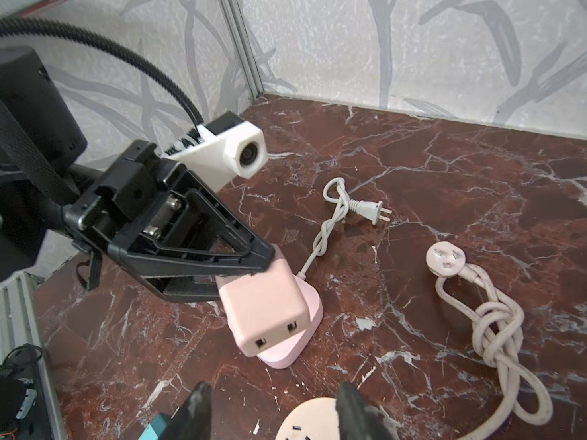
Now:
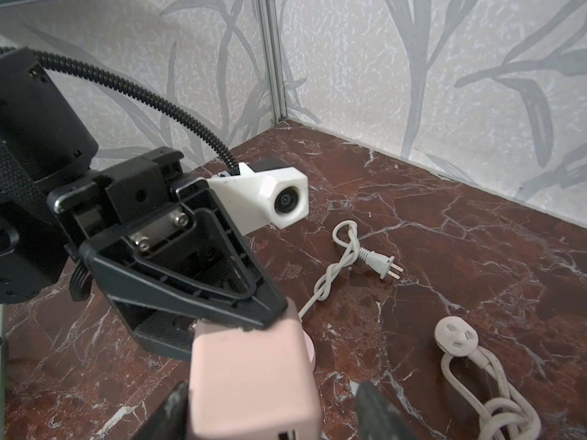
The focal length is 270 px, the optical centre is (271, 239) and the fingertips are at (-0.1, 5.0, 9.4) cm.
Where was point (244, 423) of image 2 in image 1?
[267, 325]
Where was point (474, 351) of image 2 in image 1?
[463, 268]
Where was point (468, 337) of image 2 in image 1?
[456, 257]
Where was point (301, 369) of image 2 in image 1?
[293, 287]
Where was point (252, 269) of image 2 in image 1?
[242, 229]
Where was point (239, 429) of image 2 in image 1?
[265, 329]
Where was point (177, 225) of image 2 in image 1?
[174, 209]
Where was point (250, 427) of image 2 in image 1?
[271, 326]
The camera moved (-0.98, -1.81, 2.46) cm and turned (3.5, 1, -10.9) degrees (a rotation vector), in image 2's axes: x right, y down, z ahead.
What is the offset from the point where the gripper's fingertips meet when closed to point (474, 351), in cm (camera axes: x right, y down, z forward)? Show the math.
In image 1: (463, 268)
Lens distortion: small, but non-square pixels can throw off triangulation
Depth ≈ 26.4 cm
Right of the camera ≈ 20.1 cm
Down from the camera ≈ 10.3 cm
Offset = (right, down, depth) − fingertips = (20.1, 10.3, 26.4) − (-0.1, 5.0, 9.4) = (20.2, 5.3, 17.0) cm
Between the fingers? no
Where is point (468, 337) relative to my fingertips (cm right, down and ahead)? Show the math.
In image 1: (456, 257)
Lens distortion: small, but non-square pixels can throw off triangulation
Depth ≈ 26.8 cm
Right of the camera ≈ 19.8 cm
Down from the camera ≈ 9.1 cm
Offset = (right, down, depth) − fingertips = (19.8, 9.1, 26.8) − (-0.1, 5.0, 9.4) = (19.9, 4.1, 17.4) cm
Between the fingers? no
